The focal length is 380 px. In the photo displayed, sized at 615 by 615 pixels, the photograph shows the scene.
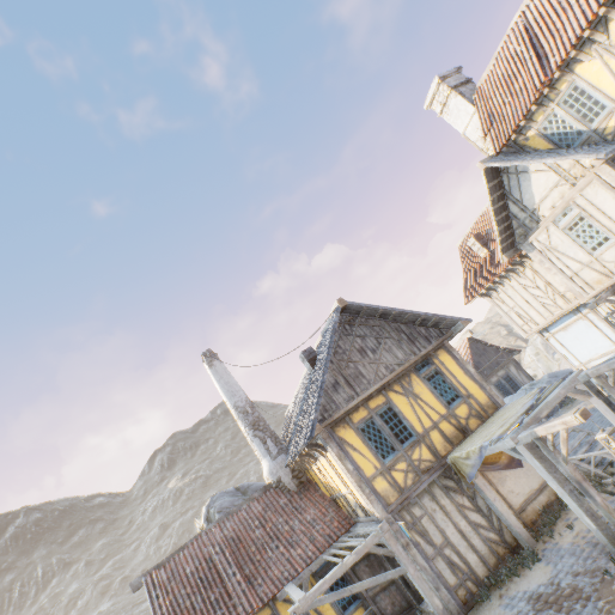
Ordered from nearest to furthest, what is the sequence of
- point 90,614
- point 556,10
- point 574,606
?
point 574,606 < point 556,10 < point 90,614

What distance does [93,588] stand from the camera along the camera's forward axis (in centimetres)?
5821

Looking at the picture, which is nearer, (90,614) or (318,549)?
(318,549)

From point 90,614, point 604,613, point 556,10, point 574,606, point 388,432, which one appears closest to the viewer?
point 604,613

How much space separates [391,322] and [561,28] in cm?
1007

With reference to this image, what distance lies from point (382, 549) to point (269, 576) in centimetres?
423

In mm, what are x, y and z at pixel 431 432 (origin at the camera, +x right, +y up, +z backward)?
(3878, -4001, -12008)

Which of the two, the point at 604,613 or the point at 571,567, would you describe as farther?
the point at 571,567

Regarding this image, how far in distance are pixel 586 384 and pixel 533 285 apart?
8.12 m

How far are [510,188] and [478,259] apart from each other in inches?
217

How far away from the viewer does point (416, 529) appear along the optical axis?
10423 mm

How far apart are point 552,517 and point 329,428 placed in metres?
6.79

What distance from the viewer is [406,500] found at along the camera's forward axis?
10765 millimetres

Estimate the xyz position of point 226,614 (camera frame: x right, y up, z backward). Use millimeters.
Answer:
(-2478, -9414, -10964)

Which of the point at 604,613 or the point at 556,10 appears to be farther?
the point at 556,10

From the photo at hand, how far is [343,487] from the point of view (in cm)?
1192

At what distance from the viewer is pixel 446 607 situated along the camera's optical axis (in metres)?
9.65

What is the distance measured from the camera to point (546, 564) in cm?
939

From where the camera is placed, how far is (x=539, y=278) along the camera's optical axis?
1686cm

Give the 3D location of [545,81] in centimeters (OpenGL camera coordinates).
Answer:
(720, 679, -1253)

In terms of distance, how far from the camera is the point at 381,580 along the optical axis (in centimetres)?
964

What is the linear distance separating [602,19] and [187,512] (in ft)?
283

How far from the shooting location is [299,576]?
38.0ft
